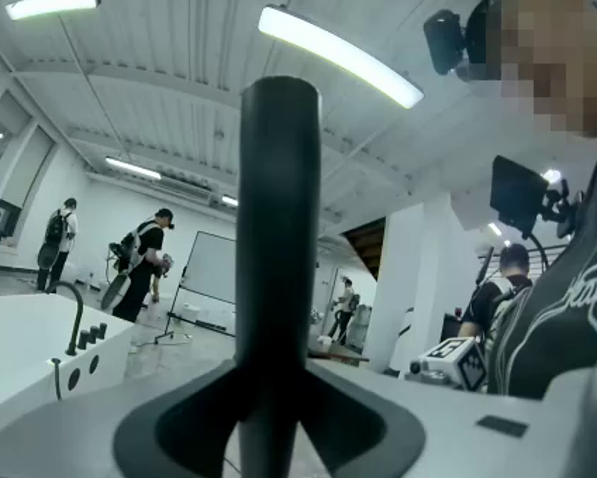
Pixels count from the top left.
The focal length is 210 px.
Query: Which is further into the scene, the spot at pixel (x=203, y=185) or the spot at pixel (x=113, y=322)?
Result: The spot at pixel (x=203, y=185)
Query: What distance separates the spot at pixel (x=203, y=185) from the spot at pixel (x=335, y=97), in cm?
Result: ~304cm
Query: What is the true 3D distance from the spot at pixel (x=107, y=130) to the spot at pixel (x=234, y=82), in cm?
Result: ~262cm
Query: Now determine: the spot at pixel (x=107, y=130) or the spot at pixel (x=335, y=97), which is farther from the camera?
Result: The spot at pixel (x=107, y=130)
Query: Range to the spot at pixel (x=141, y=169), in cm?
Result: ~298cm
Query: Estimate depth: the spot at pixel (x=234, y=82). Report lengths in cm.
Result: ~170cm
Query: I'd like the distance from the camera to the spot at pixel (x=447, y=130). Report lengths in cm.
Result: ~167cm
